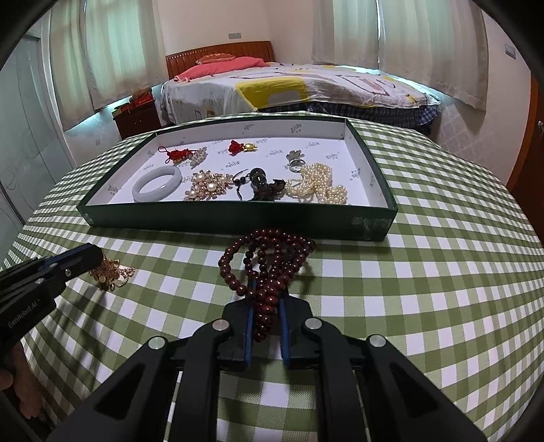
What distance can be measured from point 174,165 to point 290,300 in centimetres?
26.0

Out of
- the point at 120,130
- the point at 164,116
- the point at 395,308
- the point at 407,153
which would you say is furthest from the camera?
the point at 164,116

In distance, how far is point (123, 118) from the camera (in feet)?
4.747

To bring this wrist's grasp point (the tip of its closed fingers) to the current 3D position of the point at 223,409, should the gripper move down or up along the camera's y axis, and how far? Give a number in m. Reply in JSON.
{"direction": "down", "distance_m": 0.058}

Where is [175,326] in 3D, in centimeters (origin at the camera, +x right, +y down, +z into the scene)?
(-5.8, 6.0, 11.7)

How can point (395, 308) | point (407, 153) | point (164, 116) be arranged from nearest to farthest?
1. point (395, 308)
2. point (407, 153)
3. point (164, 116)

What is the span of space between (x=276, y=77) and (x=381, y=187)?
1.819 feet

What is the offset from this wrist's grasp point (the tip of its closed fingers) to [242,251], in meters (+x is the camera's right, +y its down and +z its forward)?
(-0.017, -0.024, 0.023)

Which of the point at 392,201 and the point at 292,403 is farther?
the point at 392,201

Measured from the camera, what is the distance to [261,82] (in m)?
0.451

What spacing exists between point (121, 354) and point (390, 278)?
7.75 inches

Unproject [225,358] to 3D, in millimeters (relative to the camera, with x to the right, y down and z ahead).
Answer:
(-14, 43, 62)

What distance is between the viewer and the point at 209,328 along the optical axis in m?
0.072

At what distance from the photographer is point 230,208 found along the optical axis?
143 millimetres

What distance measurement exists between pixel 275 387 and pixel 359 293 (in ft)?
0.256

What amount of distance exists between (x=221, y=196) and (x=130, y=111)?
2115 mm

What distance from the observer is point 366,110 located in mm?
643

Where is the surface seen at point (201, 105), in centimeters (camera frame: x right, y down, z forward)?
(-24.5, -49.7, 67.0)

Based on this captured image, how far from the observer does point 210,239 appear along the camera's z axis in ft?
0.544

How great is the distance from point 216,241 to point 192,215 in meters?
0.028

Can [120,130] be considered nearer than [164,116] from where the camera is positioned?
Yes

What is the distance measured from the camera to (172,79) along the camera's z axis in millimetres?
1632

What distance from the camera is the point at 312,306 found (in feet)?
0.395

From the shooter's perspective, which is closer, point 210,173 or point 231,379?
point 231,379

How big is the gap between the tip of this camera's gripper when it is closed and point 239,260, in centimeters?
3.2

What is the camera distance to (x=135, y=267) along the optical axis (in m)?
0.152

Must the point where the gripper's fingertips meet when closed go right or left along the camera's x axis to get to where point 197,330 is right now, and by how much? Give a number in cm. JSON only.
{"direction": "left", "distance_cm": 2.7}
